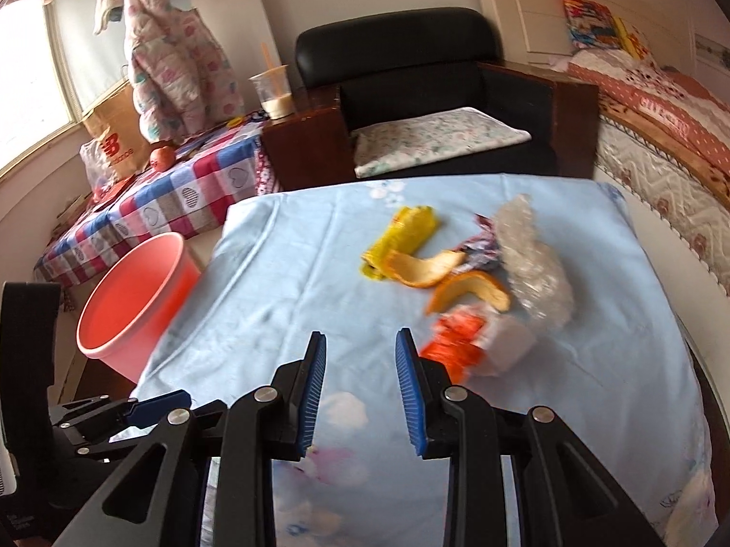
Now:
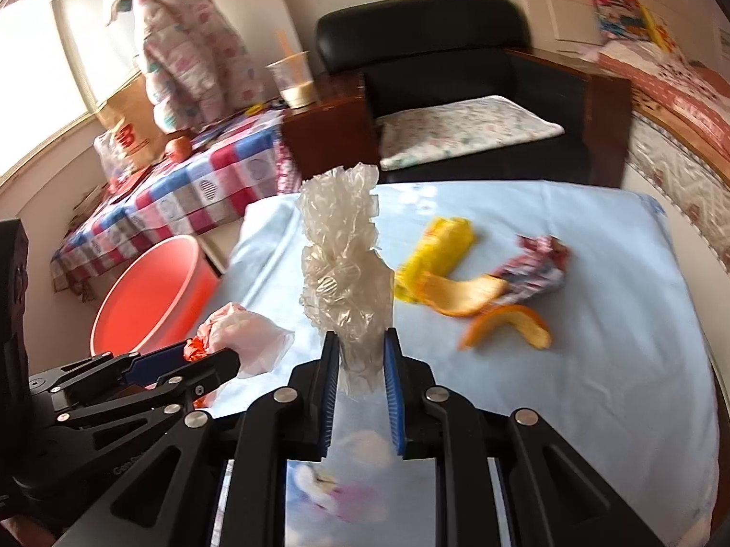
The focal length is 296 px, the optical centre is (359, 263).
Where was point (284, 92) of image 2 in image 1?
[265, 104]
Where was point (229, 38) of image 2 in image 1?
[213, 51]
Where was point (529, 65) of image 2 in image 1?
[500, 76]
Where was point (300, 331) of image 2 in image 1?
[278, 310]
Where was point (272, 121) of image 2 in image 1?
[252, 132]
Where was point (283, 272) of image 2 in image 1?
[262, 262]
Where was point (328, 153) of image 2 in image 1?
[304, 161]
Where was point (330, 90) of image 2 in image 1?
[308, 102]
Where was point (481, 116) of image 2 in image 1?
[452, 126]
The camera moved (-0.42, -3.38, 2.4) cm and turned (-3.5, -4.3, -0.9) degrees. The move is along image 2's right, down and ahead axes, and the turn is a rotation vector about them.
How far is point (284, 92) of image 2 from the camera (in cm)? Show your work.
Same point in image 1: (265, 104)
Lens distortion: too large to triangulate
Estimated depth ≈ 57.4 cm
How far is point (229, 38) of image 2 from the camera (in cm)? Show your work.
Same point in image 1: (213, 51)
Lens distortion: too large to triangulate
Estimated depth ≈ 75.3 cm
